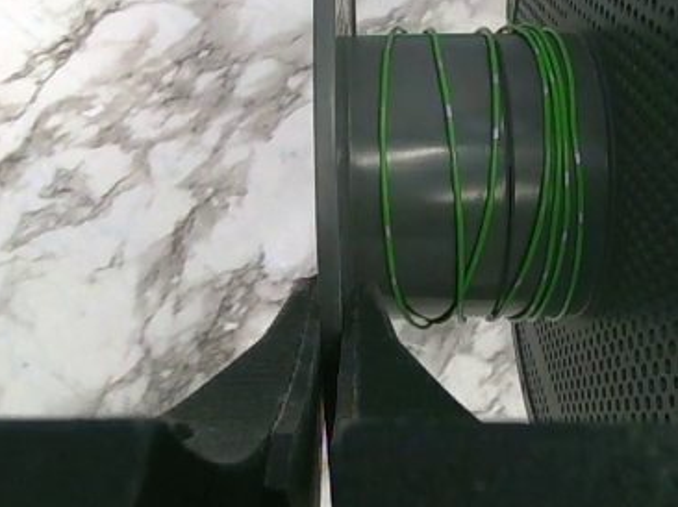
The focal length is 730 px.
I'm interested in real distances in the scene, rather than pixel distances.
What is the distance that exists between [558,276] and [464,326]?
340mm

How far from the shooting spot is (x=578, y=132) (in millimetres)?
164

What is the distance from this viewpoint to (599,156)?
6.37 inches

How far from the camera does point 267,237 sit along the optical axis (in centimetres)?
50.2

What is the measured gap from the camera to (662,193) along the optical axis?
137mm

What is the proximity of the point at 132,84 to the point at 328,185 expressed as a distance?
17.22 inches

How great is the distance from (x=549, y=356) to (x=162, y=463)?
17.5 cm

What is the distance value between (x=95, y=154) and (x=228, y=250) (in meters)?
0.114

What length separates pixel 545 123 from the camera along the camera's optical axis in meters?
0.165

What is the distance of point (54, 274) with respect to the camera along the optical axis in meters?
0.475

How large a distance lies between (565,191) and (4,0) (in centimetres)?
49.8

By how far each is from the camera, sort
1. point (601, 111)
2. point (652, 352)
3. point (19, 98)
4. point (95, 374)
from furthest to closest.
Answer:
point (19, 98), point (95, 374), point (601, 111), point (652, 352)

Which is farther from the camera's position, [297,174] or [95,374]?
[297,174]

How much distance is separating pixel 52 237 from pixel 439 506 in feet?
1.606

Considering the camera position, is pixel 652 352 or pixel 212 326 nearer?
pixel 652 352

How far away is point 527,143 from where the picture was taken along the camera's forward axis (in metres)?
0.166

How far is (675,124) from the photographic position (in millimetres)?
131

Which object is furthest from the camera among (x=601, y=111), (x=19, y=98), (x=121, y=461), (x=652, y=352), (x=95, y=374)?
(x=19, y=98)

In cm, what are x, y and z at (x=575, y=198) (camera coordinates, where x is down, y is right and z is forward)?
(-1.2, 5.4, 16.3)

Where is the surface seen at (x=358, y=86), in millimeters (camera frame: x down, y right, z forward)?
(-40, 5, 169)

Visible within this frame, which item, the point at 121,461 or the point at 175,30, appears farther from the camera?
the point at 175,30

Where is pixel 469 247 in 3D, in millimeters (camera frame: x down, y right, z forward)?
(-2, 31, 170)

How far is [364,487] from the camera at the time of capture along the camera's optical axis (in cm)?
3.2
